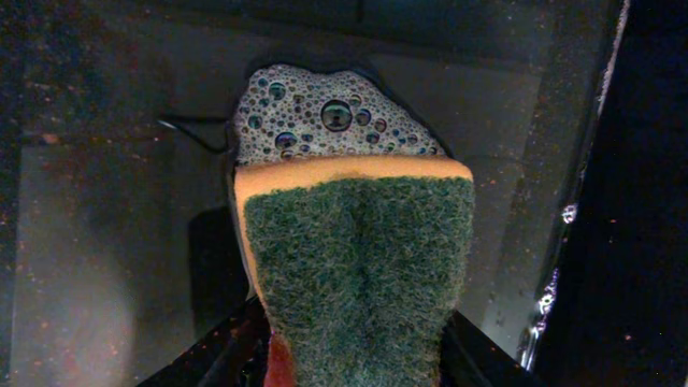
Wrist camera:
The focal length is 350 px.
Operator: How far off is the point at 584,122 from whoever took this picture?
Robot: 4.2 in
Operator: Estimate the distance between the camera and the point at 442,101.
Robot: 3.9 in
Operator: In three-dimensional space, how far apart are the point at 584,122 and the point at 442,101?
Robot: 1.9 in
Operator: Estimate the distance between the camera and the point at 314,212.
Robot: 2.9 in
Operator: Report the point-to-point distance between the point at 141,286 and the point at 314,212.
Robot: 2.2 in
Operator: Say the depth of the point at 94,352.
Robot: 3.7 in
Operator: Can you estimate how far the point at 96,105 is from the point at 187,174?
Robot: 1.0 in
Operator: I need to know if the point at 96,105 is closer than 1.4 in to the camera. (Y/N)
Robot: N
